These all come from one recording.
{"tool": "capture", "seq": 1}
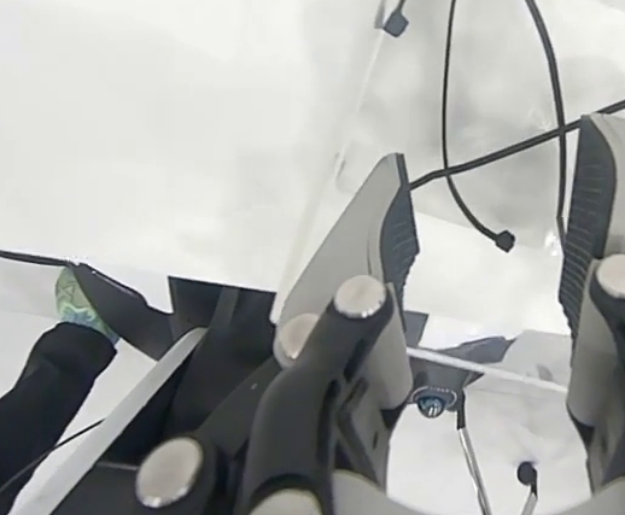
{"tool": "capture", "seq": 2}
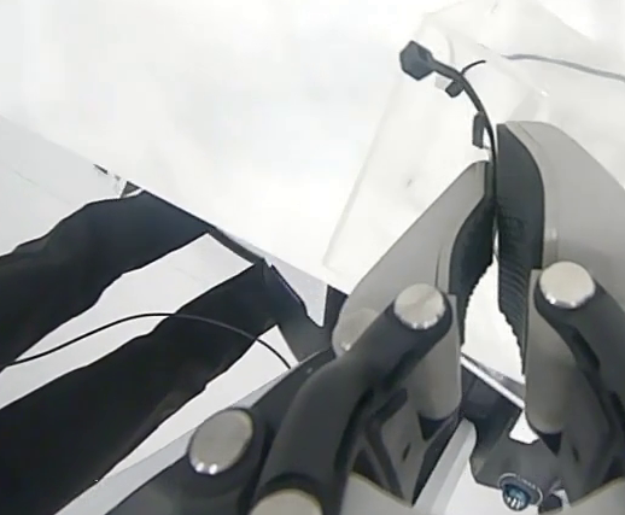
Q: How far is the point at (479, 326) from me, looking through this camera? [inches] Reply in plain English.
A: Around 8.3 inches.
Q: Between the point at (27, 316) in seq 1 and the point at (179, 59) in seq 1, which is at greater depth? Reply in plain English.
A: The point at (27, 316) in seq 1, by depth.
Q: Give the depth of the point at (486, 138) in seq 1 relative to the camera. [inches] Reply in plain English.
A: 5.1 inches.
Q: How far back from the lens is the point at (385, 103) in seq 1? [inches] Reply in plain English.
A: Somewhere near 5.2 inches.
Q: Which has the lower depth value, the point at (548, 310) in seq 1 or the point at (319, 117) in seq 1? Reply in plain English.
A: It's the point at (319, 117) in seq 1.
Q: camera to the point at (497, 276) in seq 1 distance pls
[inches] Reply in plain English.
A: That's 6.5 inches.
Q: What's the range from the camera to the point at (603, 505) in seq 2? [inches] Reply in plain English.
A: Looks like 2.4 inches.
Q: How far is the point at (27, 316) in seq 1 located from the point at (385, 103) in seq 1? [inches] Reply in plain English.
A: Best guess: 62.3 inches.
